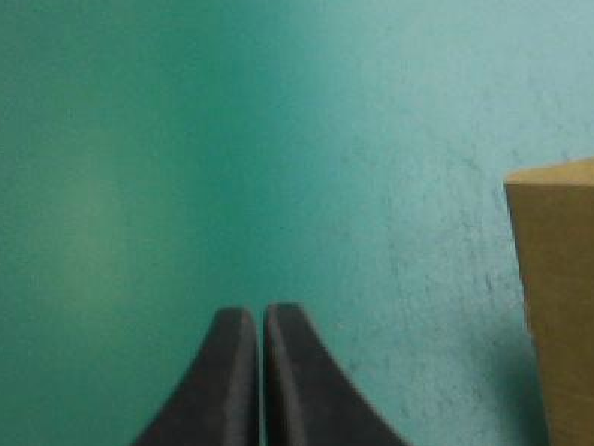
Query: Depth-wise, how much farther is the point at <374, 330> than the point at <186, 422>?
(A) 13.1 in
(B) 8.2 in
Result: A
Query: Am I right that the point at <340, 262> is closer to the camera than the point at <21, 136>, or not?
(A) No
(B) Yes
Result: B
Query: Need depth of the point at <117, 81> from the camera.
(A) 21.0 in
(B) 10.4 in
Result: A
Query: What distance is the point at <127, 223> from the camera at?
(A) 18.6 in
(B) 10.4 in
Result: A
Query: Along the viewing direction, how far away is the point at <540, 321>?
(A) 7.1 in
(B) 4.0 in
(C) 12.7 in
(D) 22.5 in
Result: C
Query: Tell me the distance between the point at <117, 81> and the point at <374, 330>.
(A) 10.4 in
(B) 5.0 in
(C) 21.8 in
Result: A
